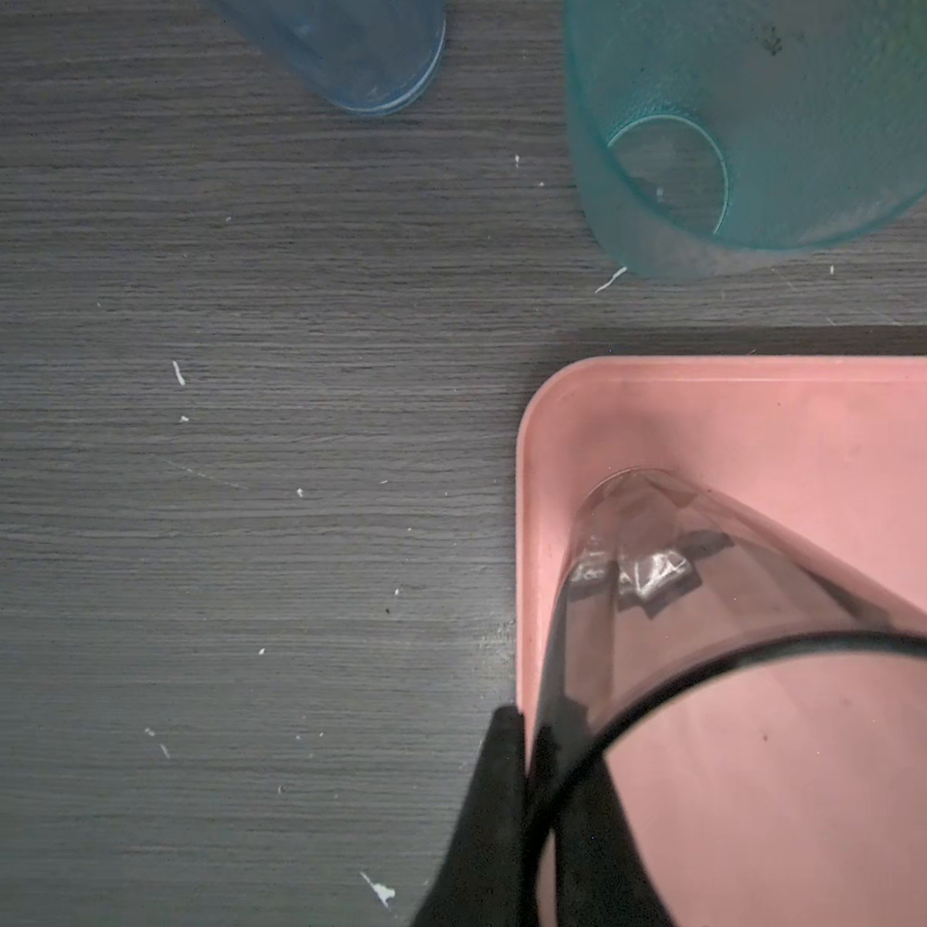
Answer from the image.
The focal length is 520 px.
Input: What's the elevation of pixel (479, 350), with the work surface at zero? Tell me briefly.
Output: Its height is 0.0 centimetres.
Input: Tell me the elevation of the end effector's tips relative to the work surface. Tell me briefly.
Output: The drop is 13.2 centimetres.
